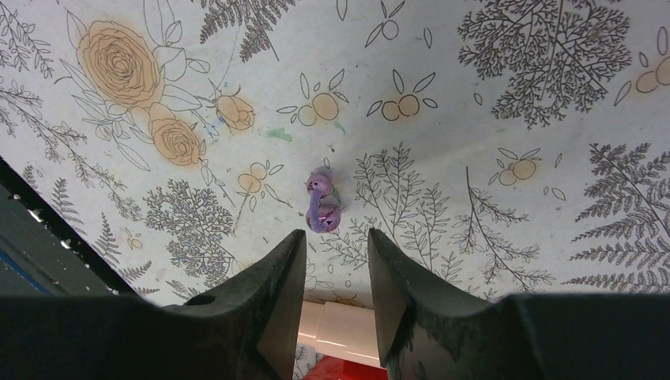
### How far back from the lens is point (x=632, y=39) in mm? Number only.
123

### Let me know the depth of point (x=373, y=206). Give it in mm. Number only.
179

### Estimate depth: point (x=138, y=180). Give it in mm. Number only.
195

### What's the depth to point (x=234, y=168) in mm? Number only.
180

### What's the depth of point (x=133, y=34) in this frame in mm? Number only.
150

